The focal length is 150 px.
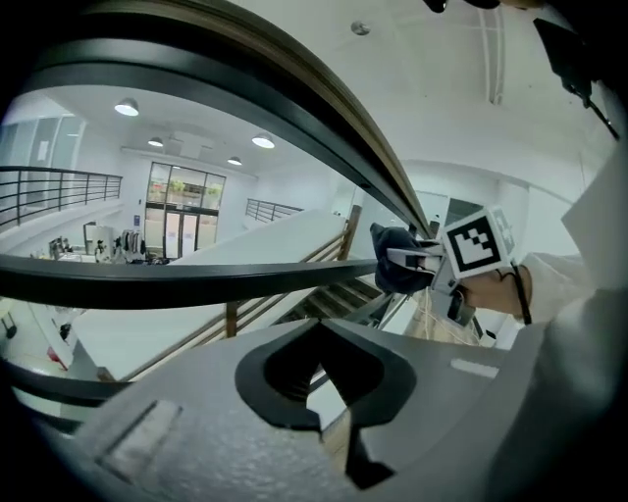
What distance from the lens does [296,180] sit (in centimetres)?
425.5

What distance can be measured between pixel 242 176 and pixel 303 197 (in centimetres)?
445.5

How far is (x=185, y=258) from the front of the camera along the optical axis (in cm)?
118.4

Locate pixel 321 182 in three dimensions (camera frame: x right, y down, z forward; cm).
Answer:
(9.3, -162.0, 356.4)

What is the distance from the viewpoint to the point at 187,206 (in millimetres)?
5271

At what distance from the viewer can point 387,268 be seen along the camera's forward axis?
0.266 meters

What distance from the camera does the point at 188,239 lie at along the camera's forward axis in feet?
18.680

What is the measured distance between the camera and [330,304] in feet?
7.344

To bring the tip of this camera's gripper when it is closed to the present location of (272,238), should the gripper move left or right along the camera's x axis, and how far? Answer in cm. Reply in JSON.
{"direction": "left", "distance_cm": 56.4}

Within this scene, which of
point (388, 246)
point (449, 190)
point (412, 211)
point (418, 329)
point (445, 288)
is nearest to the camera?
point (445, 288)

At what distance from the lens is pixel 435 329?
52.71 inches

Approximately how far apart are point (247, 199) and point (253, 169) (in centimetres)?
153.8

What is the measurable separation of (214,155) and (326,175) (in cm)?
499.2

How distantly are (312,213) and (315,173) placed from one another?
217.8 cm

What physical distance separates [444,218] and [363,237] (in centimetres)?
234.4

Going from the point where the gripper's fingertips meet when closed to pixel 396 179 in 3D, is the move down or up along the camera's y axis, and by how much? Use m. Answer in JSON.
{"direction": "up", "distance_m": 0.182}

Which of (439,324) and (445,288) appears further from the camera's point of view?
(439,324)

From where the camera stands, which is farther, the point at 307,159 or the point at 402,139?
the point at 307,159

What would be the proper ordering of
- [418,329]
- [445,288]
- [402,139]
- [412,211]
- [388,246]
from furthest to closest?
[402,139], [418,329], [412,211], [388,246], [445,288]

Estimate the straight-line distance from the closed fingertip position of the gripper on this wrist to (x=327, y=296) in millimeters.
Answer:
2334

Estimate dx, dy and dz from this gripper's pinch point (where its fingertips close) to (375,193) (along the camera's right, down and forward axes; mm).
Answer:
(113, -166, 181)

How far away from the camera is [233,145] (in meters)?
4.759

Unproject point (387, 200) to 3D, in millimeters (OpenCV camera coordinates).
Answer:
(161, -109, 319)

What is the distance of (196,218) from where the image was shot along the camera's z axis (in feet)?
18.642

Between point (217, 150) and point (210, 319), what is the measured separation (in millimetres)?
6399

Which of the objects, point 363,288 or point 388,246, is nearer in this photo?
point 388,246

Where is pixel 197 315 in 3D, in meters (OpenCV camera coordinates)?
(-1.384, 0.789, 1.354)
